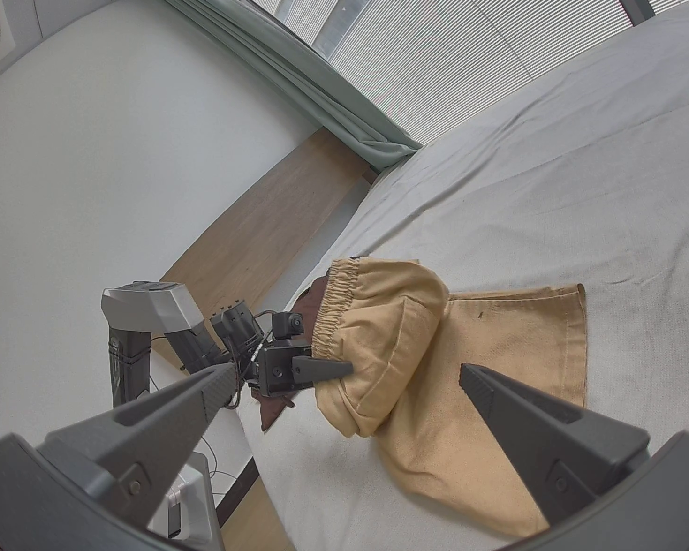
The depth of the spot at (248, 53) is 102 cm.
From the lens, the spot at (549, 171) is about 34 cm away.
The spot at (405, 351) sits 23 cm from the camera.
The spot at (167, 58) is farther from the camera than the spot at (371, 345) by 66 cm.
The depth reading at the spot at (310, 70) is 101 cm.
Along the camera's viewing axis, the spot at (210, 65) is 102 cm out.
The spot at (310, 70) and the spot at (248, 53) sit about 45 cm from each other.
